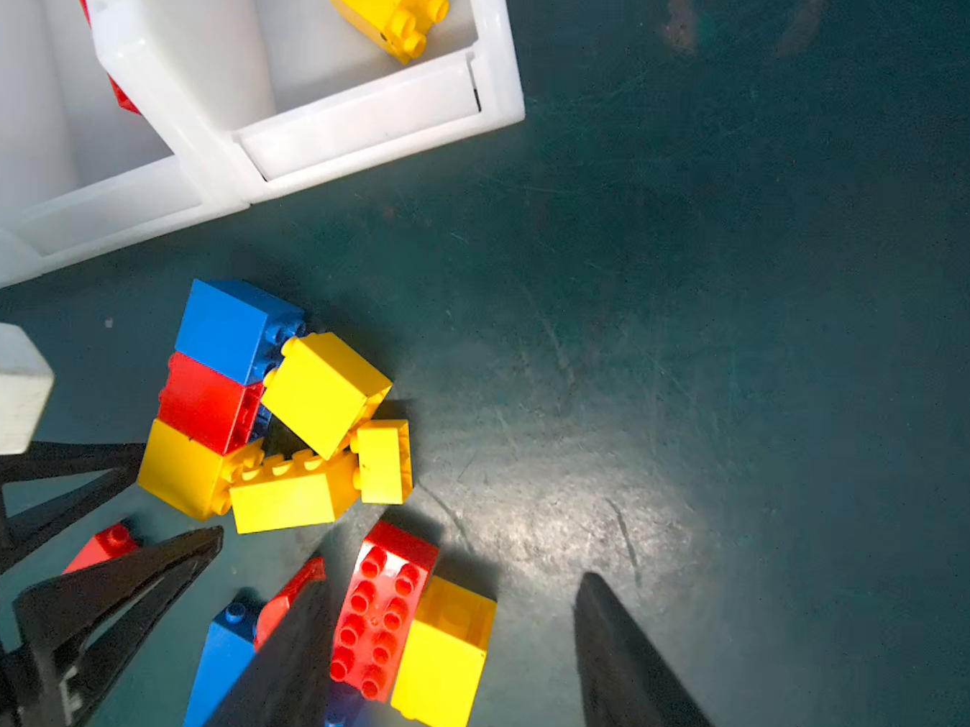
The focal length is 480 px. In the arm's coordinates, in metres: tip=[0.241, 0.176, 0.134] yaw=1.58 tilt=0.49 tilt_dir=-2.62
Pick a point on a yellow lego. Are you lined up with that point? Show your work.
Yellow lego: at (451, 626)
Where the gripper would land: (506, 444)
Error right in the image ≈ -0.020 m
Error up in the image ≈ -0.069 m
Image right, in the arm's axes = (cos(yaw), sin(yaw)) = (cos(1.58), sin(1.58)) = (-0.009, 1.000)
Image up, in the arm's axes = (-sin(yaw), cos(yaw)) = (-1.000, -0.009)
Move = error right × image right + error up × image up = -0.020 × (-0.009, 1.000) + (-0.069) × (-1.000, -0.009) = (0.069, -0.019) m
Goal = tip + move = (0.241, 0.176) + (0.069, -0.019) = (0.310, 0.157) m
Length of the move = √(0.069² + (-0.019)²) = 0.072 m
Lined up (within 0.02 m)? 0.072 ≥ 0.02, so no
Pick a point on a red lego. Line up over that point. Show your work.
Red lego: at (394, 567)
Where the gripper would land: (506, 444)
Error right in the image ≈ -0.046 m
Error up in the image ≈ -0.051 m
Image right, in the arm's axes = (cos(yaw), sin(yaw)) = (cos(1.58), sin(1.58)) = (-0.009, 1.000)
Image up, in the arm's axes = (-sin(yaw), cos(yaw)) = (-1.000, -0.009)
Move = error right × image right + error up × image up = -0.046 × (-0.009, 1.000) + (-0.051) × (-1.000, -0.009) = (0.051, -0.046) m
Goal = tip + move = (0.241, 0.176) + (0.051, -0.046) = (0.292, 0.130) m
Length of the move = √(0.051² + (-0.046)²) = 0.069 m
Lined up to begin with (within 0.02 m)? 0.069 ≥ 0.02, so no
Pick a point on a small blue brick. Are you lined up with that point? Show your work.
Small blue brick: at (241, 323)
Where the gripper would land: (506, 444)
Error right in the image ≈ -0.111 m
Error up in the image ≈ 0.050 m
Image right, in the arm's axes = (cos(yaw), sin(yaw)) = (cos(1.58), sin(1.58)) = (-0.009, 1.000)
Image up, in the arm's axes = (-sin(yaw), cos(yaw)) = (-1.000, -0.009)
Move = error right × image right + error up × image up = -0.111 × (-0.009, 1.000) + 0.050 × (-1.000, -0.009) = (-0.049, -0.111) m
Goal = tip + move = (0.241, 0.176) + (-0.049, -0.111) = (0.192, 0.065) m
Length of the move = √((-0.049)² + (-0.111)²) = 0.121 m
Lined up (within 0.02 m)? 0.121 ≥ 0.02, so no
